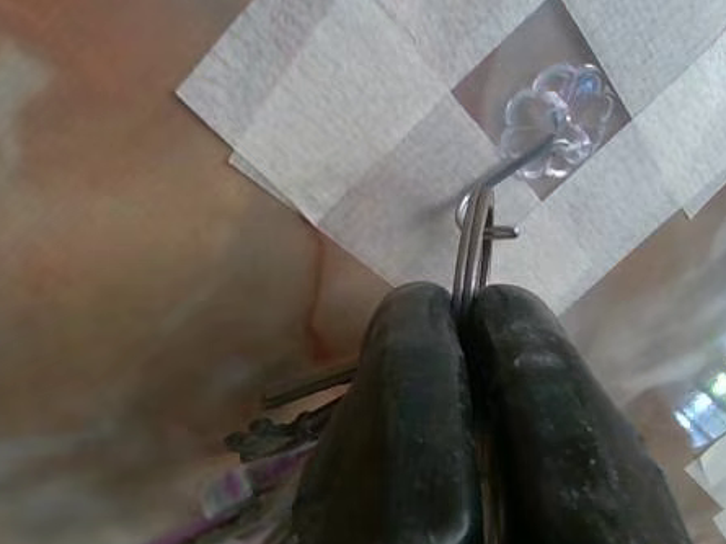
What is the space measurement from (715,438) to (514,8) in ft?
0.567

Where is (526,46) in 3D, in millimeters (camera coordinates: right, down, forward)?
(27, -38, 107)

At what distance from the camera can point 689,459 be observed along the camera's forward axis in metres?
0.215

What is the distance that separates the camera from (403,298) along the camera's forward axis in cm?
9.5

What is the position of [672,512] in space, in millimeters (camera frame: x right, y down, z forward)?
(29, 22, 60)

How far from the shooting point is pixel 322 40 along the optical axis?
0.321 feet

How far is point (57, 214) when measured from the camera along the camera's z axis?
10.2cm

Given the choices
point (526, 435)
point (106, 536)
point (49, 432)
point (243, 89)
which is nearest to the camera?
point (526, 435)

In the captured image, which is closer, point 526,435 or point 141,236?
point 526,435

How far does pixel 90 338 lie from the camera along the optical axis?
0.117m

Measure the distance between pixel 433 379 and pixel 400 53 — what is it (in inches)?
2.25

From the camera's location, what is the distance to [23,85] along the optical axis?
3.56 inches

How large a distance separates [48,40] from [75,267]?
36 millimetres

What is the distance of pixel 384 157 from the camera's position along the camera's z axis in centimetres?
11.2

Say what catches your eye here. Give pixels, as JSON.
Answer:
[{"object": "wire prong", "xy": [513, 165]}]

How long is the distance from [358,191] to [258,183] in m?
0.018

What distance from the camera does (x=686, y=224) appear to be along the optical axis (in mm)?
144

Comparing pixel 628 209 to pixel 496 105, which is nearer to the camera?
pixel 496 105
